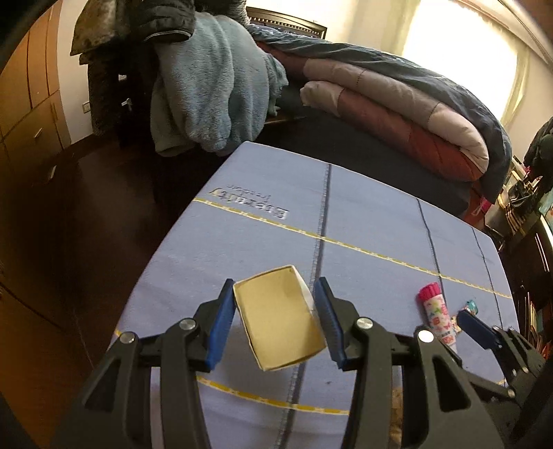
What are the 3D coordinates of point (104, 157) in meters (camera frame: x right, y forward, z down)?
(-1.199, 1.042, -0.498)

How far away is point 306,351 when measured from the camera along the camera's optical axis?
8.8cm

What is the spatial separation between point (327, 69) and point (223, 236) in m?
0.576

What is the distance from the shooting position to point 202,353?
0.062 metres

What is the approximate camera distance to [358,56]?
1.325 feet

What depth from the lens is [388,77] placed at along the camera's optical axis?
1.234 ft

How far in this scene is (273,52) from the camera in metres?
0.579

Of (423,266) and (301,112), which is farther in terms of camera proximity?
(301,112)

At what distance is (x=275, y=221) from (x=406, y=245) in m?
0.165

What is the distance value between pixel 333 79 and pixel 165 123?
0.457 meters

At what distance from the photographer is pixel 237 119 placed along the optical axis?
424mm

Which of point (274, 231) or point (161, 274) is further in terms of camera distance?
point (274, 231)

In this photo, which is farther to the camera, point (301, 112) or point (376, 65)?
point (301, 112)

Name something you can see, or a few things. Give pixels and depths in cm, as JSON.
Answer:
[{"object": "bed", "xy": [397, 114], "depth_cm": 40.6}]

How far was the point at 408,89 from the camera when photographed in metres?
0.351

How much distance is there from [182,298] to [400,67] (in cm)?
63.6

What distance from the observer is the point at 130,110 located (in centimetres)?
69.0

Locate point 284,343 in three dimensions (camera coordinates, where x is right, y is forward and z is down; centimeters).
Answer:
(0.3, 9.0, 5.4)
